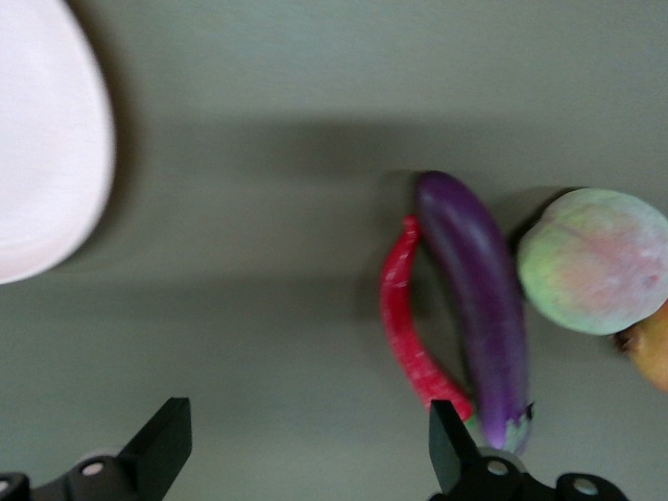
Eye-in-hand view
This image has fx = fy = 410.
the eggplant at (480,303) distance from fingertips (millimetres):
122
